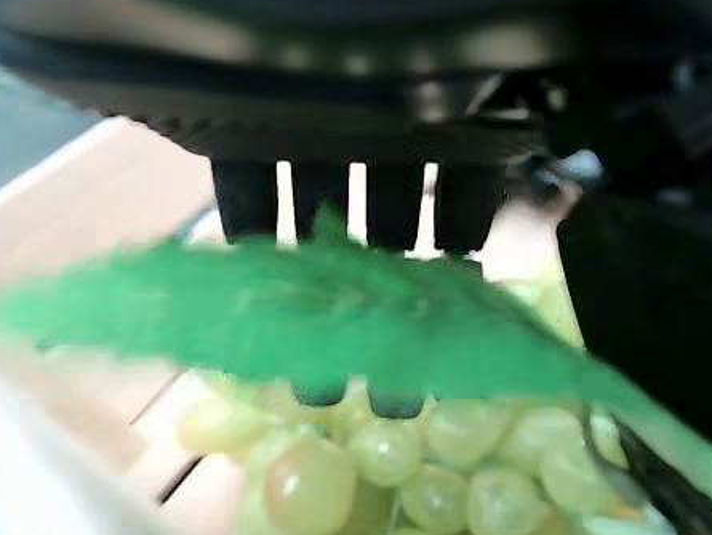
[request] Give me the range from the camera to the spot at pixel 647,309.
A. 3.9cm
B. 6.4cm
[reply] B
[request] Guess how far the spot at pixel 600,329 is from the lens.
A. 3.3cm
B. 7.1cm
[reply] B
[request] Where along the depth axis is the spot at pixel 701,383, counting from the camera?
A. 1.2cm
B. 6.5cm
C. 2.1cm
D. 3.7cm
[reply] B
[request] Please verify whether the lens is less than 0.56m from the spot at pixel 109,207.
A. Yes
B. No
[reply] A
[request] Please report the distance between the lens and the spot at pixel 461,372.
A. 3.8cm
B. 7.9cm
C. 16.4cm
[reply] B
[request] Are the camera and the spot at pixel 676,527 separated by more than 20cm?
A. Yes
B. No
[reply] B
